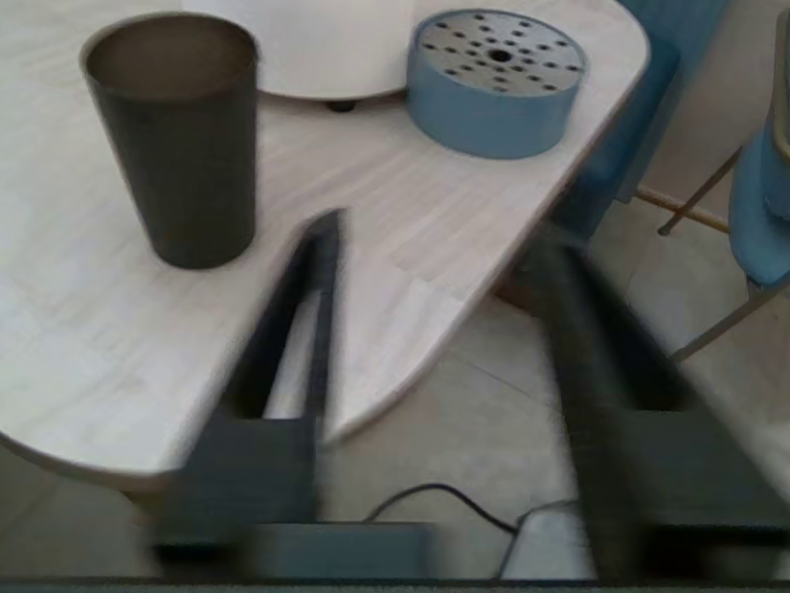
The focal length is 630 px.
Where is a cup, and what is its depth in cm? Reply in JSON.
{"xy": [176, 139], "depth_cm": 28.2}
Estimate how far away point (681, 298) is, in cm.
132.8
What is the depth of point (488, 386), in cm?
127.0
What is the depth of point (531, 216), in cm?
40.6
